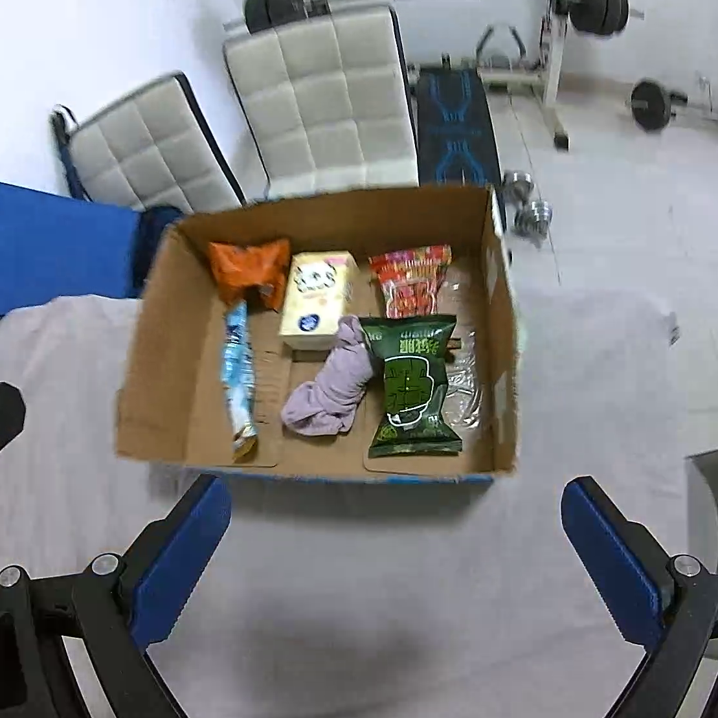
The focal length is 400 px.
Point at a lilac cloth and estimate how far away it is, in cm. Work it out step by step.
Position in the image: (333, 385)
Endpoints: (304, 435), (366, 341)
Span in the image = sqrt((366 - 304)^2 + (435 - 341)^2) = 113 px
Physical span: about 10.6 cm
Distance = focal length * physical span / span in the image = 400 * 10.6 / 113 = 37.5 cm
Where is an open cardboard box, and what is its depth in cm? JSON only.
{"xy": [152, 379], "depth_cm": 34.3}
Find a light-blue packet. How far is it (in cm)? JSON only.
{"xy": [239, 372], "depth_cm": 39.0}
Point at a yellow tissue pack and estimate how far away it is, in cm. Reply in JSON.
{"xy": [317, 301], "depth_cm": 38.1}
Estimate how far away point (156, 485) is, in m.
0.380
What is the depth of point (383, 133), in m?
0.862
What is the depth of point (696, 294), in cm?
115.2
